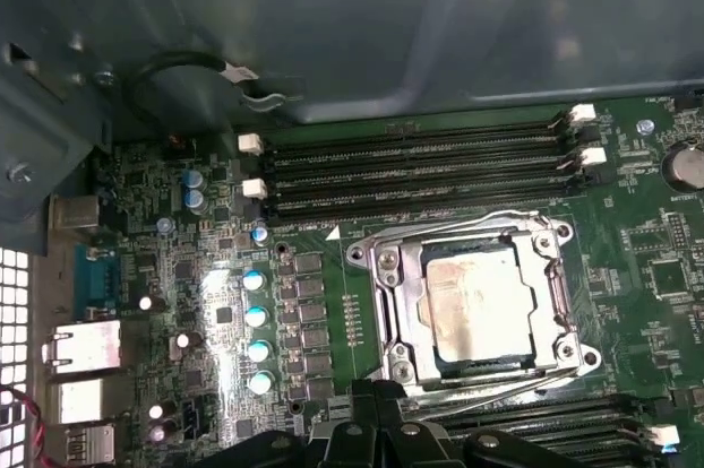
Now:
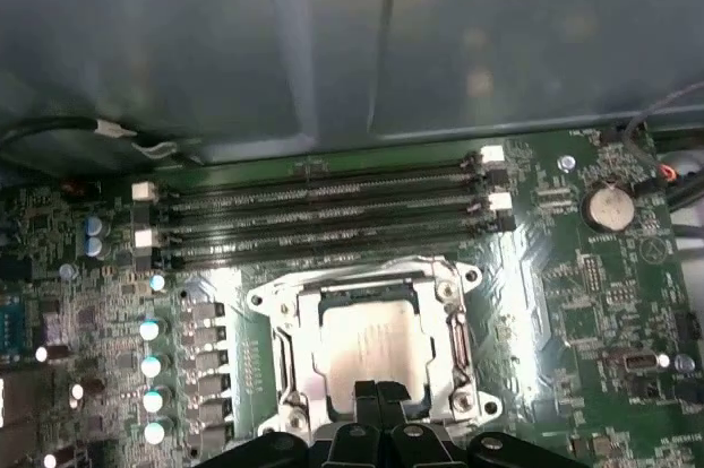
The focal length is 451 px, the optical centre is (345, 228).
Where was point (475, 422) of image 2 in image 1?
[577, 372]
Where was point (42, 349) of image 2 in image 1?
[146, 299]
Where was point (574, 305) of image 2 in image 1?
[662, 260]
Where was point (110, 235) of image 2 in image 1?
[206, 191]
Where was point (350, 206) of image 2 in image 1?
[444, 163]
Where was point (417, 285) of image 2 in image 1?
[515, 238]
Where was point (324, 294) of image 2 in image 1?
[425, 246]
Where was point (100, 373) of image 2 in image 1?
[198, 327]
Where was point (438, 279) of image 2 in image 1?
[535, 233]
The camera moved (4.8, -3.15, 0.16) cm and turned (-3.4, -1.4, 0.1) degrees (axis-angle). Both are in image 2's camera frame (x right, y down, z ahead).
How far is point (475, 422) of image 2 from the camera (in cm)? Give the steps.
In image 1: (577, 372)
Lens distortion: small
Without the rotation = (577, 372) rotated by (3.4, 1.4, -0.1) degrees = (587, 344)
Shift in x = 587 - 475 = 112 px
Pixels from centre = 587 - 345 = 242 px
Depth = (focal length * move right - pixels from centre * move ahead) / shift = (451 * 4.8 - 242 * 0.16) / 112 = (2164.8 - 38.72) / 112 = 2126.08 / 112 = 19.0 cm
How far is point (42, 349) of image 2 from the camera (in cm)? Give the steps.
In image 1: (146, 299)
Lens distortion: small
Without the rotation = (146, 299) rotated by (3.4, 1.4, -0.1) degrees = (161, 272)
Shift in x = 161 - 42 = 119 px
Pixels from centre = 161 - 345 = -184 px
Depth = (focal length * move right - pixels from centre * move ahead) / shift = (451 * 4.8 - (-184) * 0.16) / 119 = (2164.8 - (-29.44)) / 119 = 2194.24 / 119 = 18.4 cm
